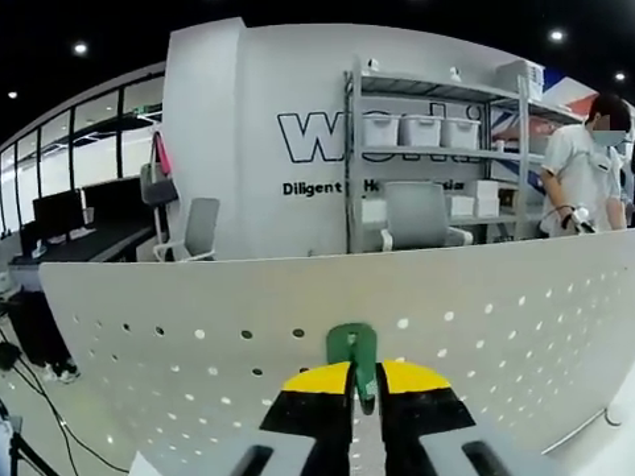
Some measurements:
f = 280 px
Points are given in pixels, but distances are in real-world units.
Straight-line distance, the spot at (259, 269) to the spot at (547, 78)? -> Roughly 3.97 m
Can you measure the spot at (478, 185) to the spot at (318, 108)? -> Roughly 1.56 m
So how far is the spot at (372, 52) from the spot at (313, 66)? -> Roughly 0.58 m
Who's farther from the camera here, the spot at (547, 78) or the spot at (259, 269)? -> The spot at (547, 78)
How far does the camera sit from the spot at (318, 108)? -> Roughly 2.30 m
What is the depth value of the spot at (372, 52)? -> Roughly 2.14 m
Has the spot at (384, 69) got more than 5 m of space between it and the camera? Write 1 for yes and 0 for no. -> 0
What is the distance between the camera and the spot at (478, 185)? -> Roughly 2.08 m
